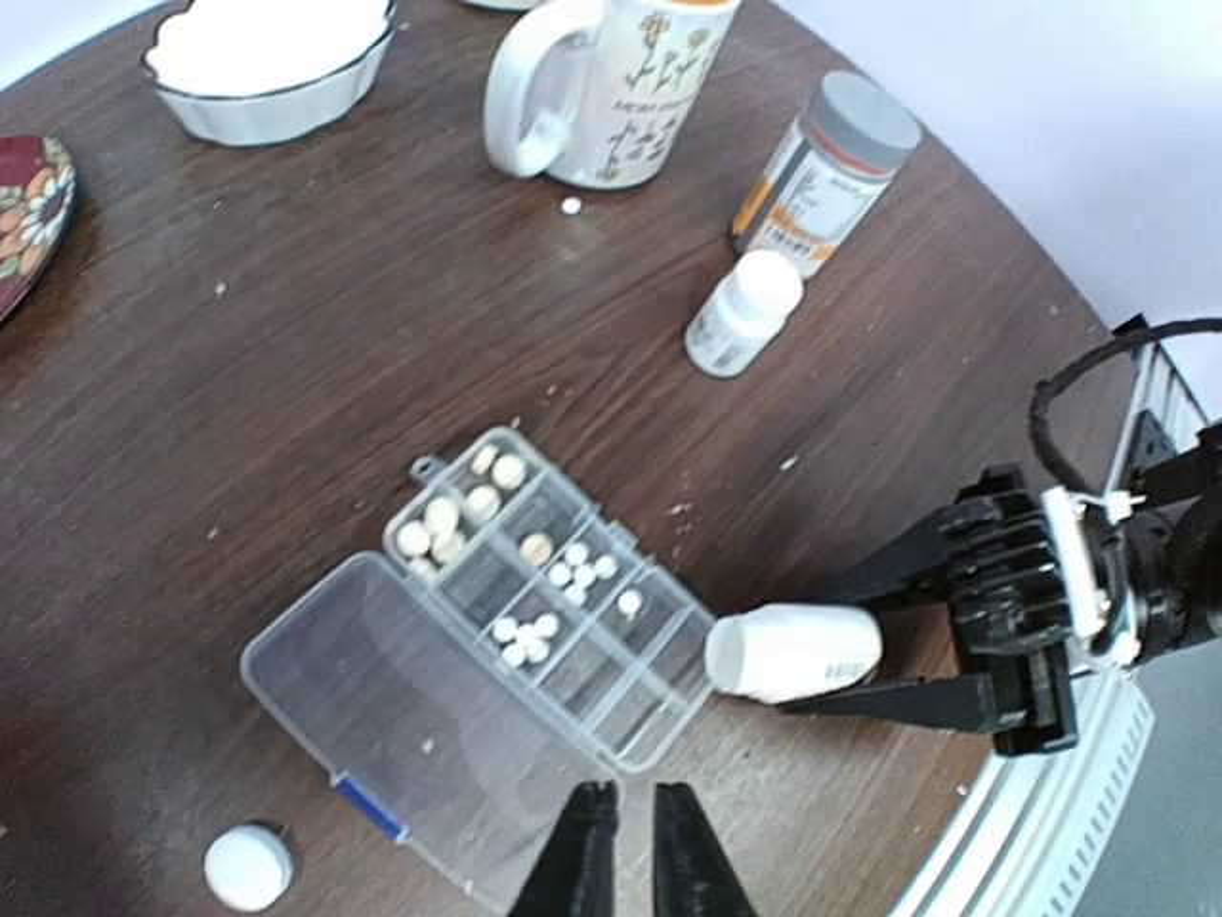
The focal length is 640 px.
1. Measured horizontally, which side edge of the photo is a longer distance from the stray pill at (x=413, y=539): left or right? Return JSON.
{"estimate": "right"}
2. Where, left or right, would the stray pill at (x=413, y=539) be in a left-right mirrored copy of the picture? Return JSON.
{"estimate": "right"}
